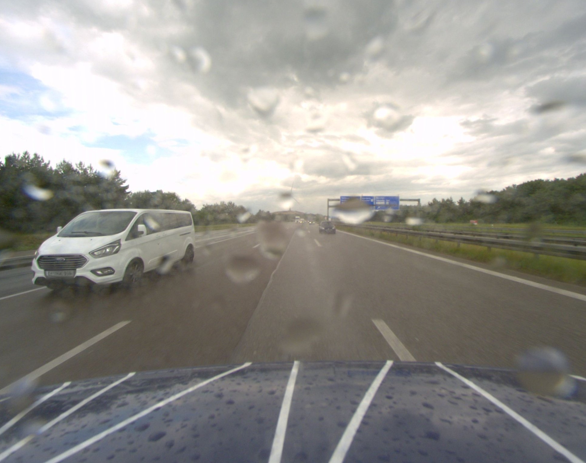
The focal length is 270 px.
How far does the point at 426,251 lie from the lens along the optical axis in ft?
42.9

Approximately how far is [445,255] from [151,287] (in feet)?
35.4

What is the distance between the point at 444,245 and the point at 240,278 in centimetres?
984

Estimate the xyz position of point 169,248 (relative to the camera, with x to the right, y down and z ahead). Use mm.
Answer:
(-3787, 522, 8498)

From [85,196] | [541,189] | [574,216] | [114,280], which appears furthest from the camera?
[541,189]

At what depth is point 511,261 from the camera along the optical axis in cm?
848

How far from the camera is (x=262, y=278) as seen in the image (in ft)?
25.9

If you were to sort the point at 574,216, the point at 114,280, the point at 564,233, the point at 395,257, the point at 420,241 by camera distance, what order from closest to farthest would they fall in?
the point at 114,280, the point at 395,257, the point at 420,241, the point at 564,233, the point at 574,216

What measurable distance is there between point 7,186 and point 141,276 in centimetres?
2929

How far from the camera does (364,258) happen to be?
448 inches

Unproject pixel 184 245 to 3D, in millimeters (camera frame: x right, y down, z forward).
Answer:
(-3760, 478, 9594)

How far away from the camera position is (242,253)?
555 inches

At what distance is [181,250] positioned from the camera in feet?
30.6

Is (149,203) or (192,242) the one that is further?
(149,203)

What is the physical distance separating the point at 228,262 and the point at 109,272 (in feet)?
18.1

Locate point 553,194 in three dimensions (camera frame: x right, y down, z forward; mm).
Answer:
(67120, -9625, 69598)

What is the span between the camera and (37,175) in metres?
27.7

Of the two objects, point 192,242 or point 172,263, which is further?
point 192,242

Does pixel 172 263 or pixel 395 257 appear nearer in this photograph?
pixel 172 263

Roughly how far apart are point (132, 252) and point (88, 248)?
88 centimetres

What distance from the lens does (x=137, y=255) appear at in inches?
273

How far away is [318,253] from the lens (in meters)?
13.4

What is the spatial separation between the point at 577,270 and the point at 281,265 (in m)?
8.34
